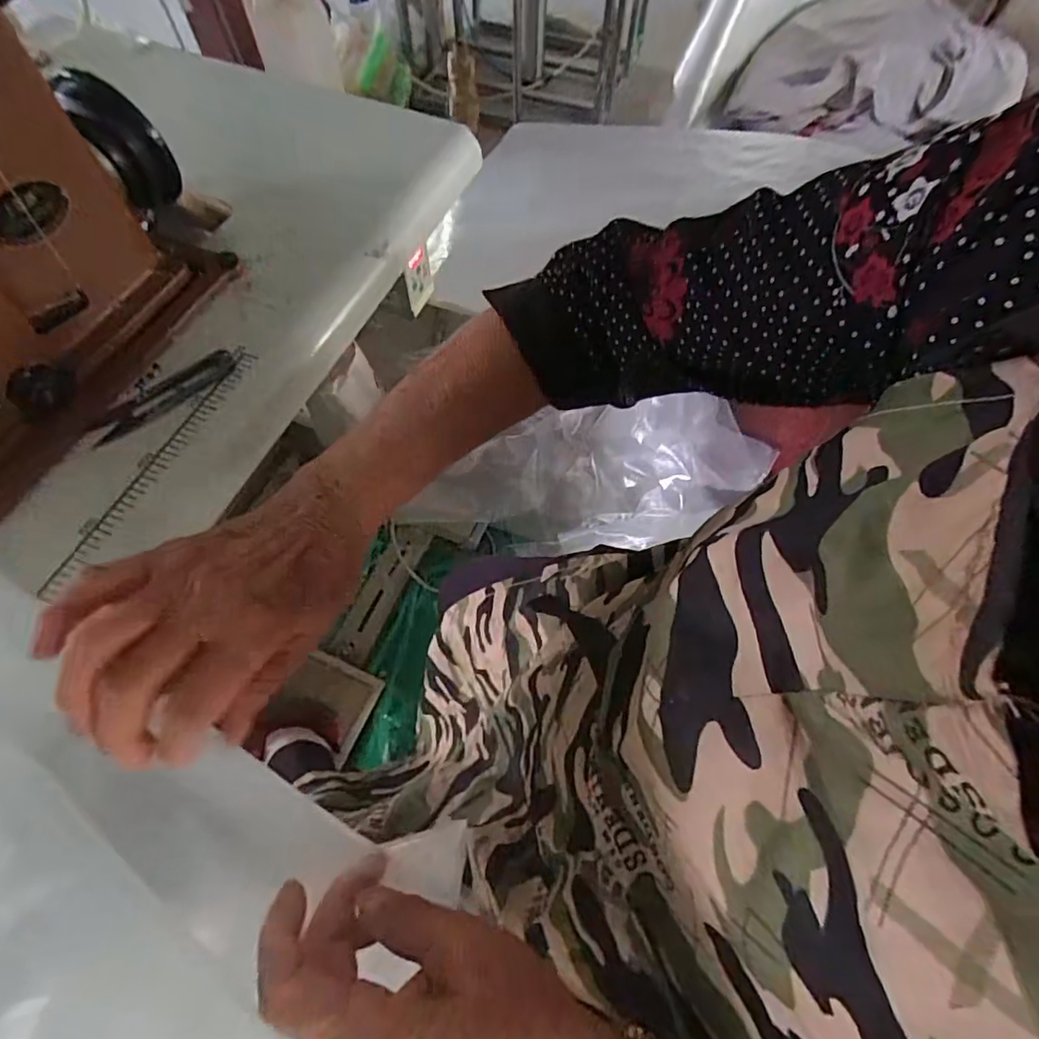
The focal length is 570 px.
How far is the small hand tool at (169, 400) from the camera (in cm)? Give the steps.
Edges: (89, 431), (234, 354)
True size across the view ≈ 11.3 cm
Size in the image = √((234 - 89)² + (431 - 354)²) = 164 px
Distance from the camera = focal length × true size / size in the image = 570 × 11.3 / 164 = 39.3 cm
